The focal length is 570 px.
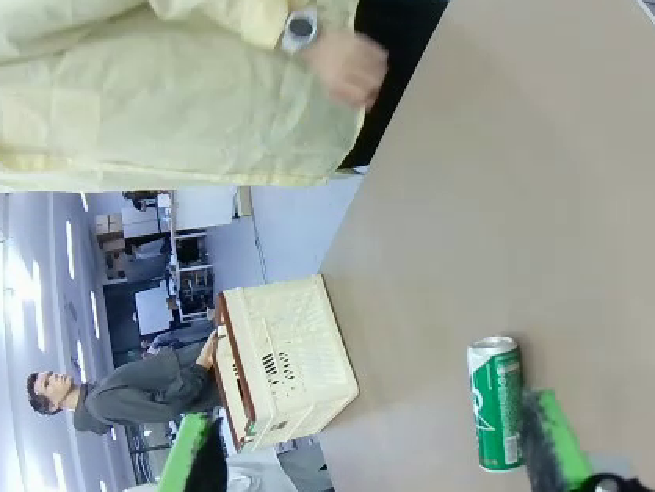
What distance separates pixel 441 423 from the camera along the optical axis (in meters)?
0.72

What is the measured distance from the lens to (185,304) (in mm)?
5314

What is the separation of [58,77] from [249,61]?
0.26 m

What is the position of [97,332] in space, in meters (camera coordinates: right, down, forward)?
(-2.340, 0.862, 5.361)

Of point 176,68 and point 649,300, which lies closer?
point 649,300

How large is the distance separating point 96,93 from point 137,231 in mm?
4650

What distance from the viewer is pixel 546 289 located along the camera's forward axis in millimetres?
490

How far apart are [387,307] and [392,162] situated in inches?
8.71

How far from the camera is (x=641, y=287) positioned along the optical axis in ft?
1.25

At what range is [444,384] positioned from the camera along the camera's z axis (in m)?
0.70

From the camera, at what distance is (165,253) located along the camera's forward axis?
17.101 ft

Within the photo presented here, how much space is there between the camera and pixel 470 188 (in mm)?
584

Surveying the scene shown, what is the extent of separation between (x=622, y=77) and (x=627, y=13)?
0.163 feet

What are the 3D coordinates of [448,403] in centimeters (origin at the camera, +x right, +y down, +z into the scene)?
(15.5, 20.4, 69.7)

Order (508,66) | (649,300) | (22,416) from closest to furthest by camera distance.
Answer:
(649,300), (508,66), (22,416)

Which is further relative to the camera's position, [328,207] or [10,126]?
[328,207]

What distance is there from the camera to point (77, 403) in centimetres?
202.9

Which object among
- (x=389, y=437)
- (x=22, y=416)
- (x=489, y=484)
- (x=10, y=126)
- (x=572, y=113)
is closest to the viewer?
(x=572, y=113)

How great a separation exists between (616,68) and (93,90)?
61.8 cm

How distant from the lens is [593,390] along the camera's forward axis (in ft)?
1.45

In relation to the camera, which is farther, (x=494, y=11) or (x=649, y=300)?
(x=494, y=11)

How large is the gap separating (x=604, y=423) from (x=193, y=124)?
62.3 cm

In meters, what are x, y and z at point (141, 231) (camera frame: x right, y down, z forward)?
(-1.746, -0.144, 5.106)
